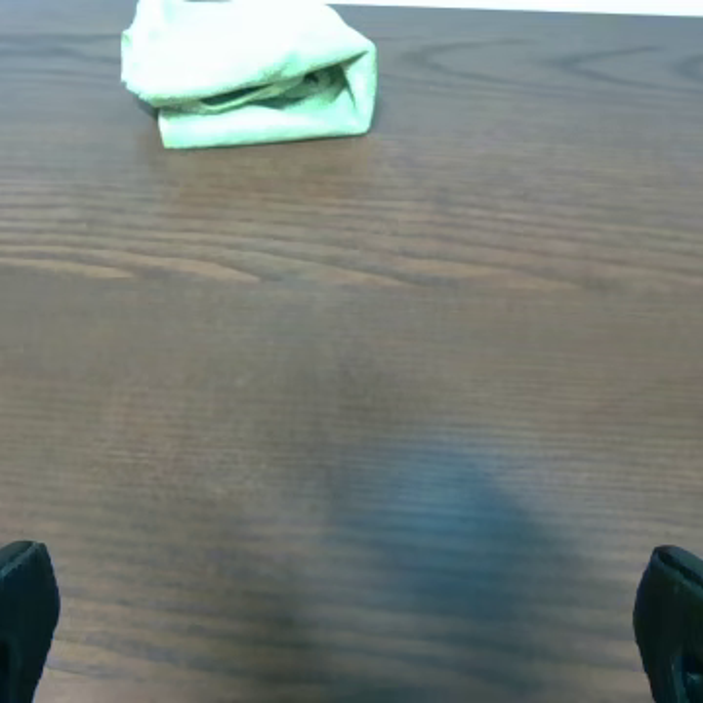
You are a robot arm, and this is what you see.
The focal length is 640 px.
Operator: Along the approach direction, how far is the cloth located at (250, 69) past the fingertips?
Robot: 12.8 in.
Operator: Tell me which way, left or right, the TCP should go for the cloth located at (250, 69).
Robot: Left.
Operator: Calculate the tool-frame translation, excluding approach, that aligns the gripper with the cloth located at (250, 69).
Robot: 2.0 in to the left, 2.3 in up.
